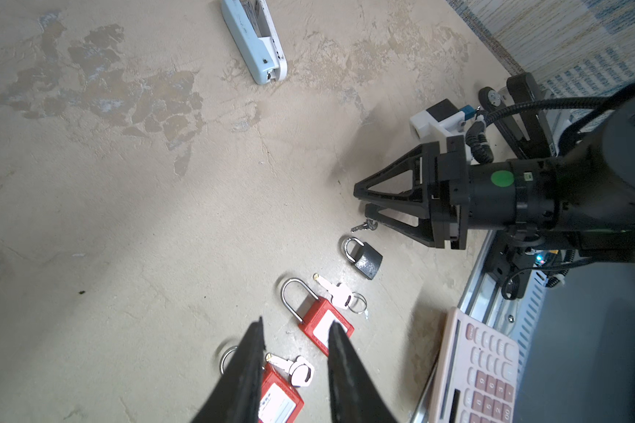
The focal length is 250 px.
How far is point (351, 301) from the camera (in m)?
0.286
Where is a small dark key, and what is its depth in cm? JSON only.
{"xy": [364, 225], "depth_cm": 31.0}
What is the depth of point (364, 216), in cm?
31.4
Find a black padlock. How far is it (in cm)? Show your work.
Location: (367, 260)
Opposite edges: (344, 240), (378, 270)
Span in pixels = √((378 - 344)² + (270 - 240)²) = 45 px
Real span ≈ 5.1 cm
Distance from the camera = focal length × real span / span in pixels = 250 × 5.1 / 45 = 28.3 cm
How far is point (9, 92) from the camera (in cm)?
22.7
